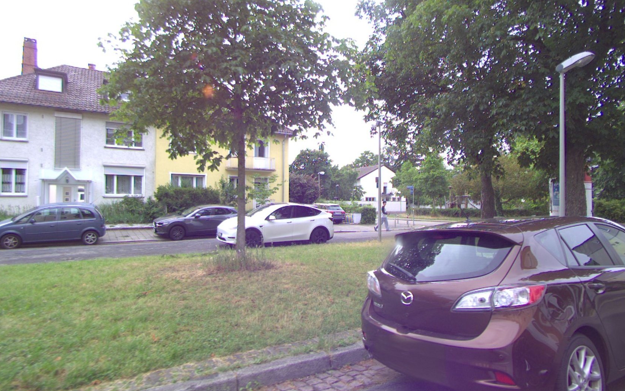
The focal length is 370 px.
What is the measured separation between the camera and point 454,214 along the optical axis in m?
41.5

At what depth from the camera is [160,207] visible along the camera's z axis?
68.9ft

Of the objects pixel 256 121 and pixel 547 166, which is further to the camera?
pixel 547 166

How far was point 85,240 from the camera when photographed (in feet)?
48.9

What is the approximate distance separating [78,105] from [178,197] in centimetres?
774

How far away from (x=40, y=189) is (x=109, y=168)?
3753 millimetres

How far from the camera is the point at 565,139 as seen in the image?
1153cm

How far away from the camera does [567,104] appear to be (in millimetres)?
10448

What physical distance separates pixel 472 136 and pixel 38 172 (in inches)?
888

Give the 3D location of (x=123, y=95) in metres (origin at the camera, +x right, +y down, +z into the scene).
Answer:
(-3.88, -1.97, 7.36)

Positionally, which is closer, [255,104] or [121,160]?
[255,104]

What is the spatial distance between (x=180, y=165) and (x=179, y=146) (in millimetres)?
16767

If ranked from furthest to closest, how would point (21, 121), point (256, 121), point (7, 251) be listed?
point (21, 121) > point (7, 251) > point (256, 121)

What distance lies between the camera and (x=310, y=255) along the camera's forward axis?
9766 millimetres

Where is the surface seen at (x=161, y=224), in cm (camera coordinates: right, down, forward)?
(-690, 126, 1647)

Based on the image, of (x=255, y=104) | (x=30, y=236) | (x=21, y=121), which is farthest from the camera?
(x=21, y=121)

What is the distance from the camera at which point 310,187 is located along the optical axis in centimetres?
3708

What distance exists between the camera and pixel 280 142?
28.7 meters

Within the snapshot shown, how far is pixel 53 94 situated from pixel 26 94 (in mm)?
1503

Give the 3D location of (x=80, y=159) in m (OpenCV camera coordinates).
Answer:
(-13.95, -2.08, 21.51)

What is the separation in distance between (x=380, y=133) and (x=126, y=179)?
54.3ft

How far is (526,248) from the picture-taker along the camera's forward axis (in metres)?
2.79

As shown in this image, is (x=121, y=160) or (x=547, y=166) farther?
(x=121, y=160)
